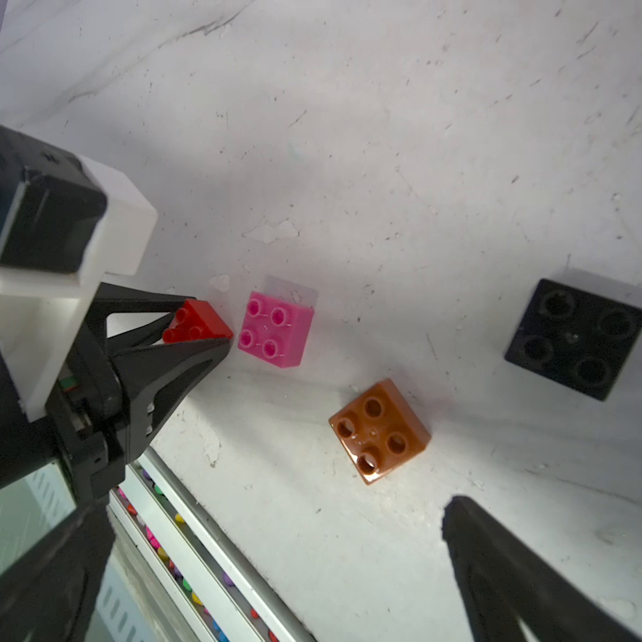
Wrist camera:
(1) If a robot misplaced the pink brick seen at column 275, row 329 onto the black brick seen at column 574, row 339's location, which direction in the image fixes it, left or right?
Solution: Left
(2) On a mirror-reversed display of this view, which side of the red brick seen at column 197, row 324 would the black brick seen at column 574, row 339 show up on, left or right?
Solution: Left
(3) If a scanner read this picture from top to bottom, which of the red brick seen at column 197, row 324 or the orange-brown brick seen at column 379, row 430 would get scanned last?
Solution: The orange-brown brick
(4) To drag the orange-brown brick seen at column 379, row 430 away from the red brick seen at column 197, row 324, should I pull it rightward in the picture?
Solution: Yes
